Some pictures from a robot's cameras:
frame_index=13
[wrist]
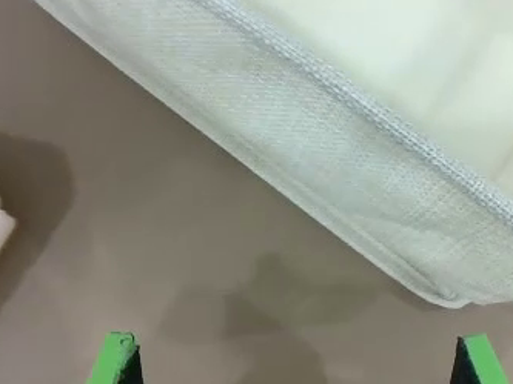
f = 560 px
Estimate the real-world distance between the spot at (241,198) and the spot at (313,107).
10.6 cm
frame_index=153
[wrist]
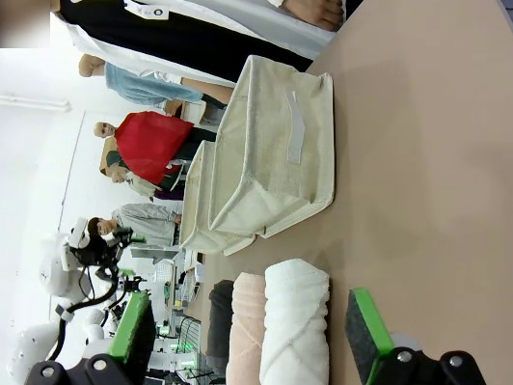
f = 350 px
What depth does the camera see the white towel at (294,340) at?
38.4 cm
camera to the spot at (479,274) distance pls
23.1 cm
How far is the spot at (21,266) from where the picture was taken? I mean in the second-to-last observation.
24.5 cm
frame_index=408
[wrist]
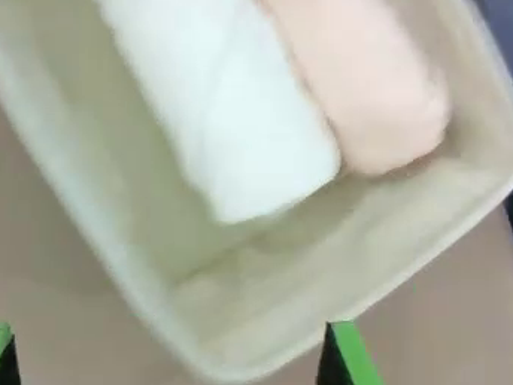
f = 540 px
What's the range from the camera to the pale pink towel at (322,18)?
27.7 cm
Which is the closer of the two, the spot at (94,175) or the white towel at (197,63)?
the white towel at (197,63)
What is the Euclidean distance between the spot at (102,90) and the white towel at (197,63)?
8.9 cm
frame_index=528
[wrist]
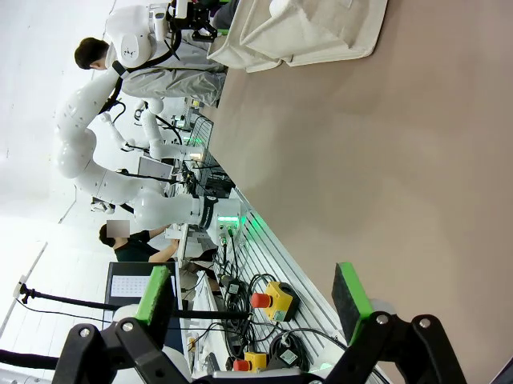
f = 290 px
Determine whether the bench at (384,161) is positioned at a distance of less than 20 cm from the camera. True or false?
false
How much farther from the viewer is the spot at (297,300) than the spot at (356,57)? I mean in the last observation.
30.4 cm
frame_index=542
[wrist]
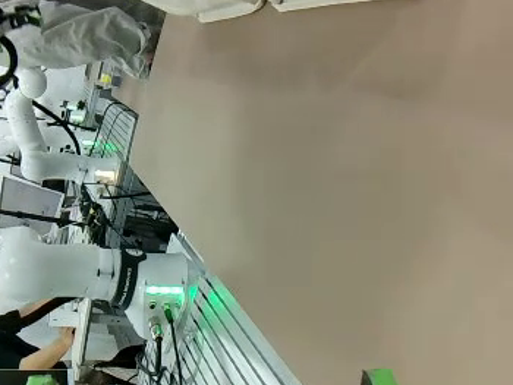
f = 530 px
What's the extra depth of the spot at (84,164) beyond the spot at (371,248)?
172.9 cm
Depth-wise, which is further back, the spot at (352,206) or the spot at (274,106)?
the spot at (274,106)
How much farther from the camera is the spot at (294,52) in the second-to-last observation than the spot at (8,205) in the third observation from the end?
13.3 cm
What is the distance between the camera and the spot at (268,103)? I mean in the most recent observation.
58.0 cm
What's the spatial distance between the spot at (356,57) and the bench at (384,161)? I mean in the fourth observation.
16.7 cm
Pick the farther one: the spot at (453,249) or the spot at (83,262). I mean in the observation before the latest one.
the spot at (83,262)
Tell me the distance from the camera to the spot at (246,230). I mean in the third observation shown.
35.3 cm
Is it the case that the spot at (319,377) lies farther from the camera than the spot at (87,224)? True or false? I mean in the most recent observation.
false
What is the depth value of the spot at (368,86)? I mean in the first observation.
26.2 cm
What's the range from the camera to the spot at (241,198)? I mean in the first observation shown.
25.5 cm
